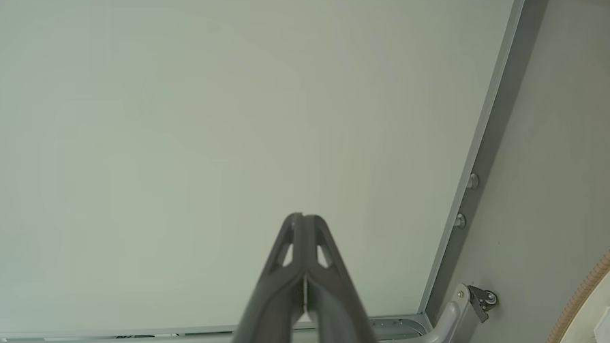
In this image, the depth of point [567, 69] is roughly 567 mm.
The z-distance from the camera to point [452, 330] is 754 mm.
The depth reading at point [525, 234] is 648 mm.
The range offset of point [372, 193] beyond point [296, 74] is 126 mm.
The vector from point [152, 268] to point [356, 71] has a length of 617 mm.
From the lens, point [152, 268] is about 748 mm away.
